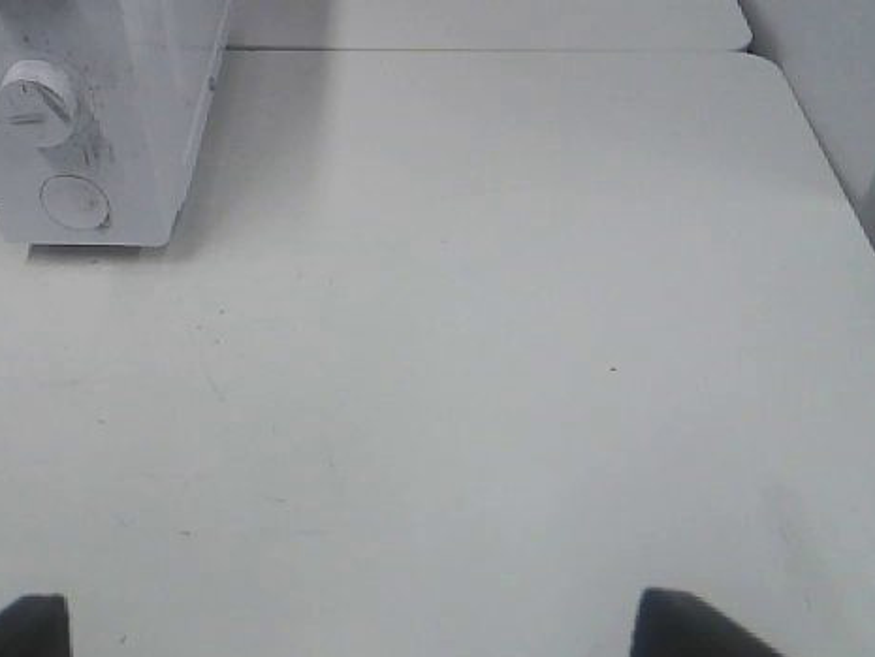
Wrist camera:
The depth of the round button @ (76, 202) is 20 inches.
